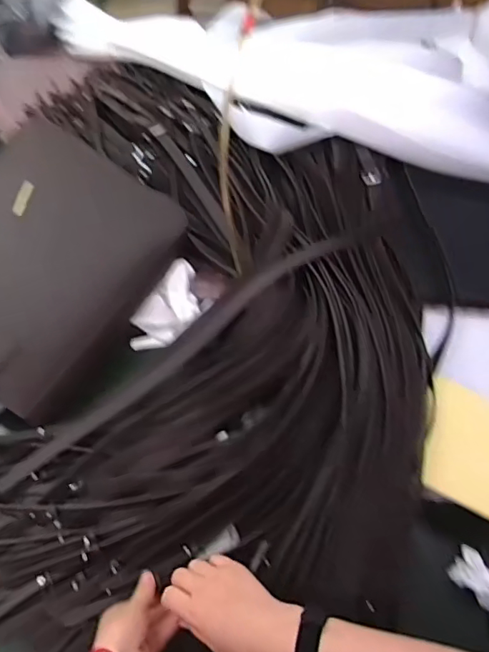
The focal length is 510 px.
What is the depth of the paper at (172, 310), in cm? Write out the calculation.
Opposite edges: (202, 271), (141, 350)
Actual size ~ 15.4 cm
Size in the image = sqrt((202 - 141)**2 + (350 - 271)**2) = 100 px
Distance from the camera = focal length * actual size / size in the image = 510 * 15.4 / 100 = 78.5 cm
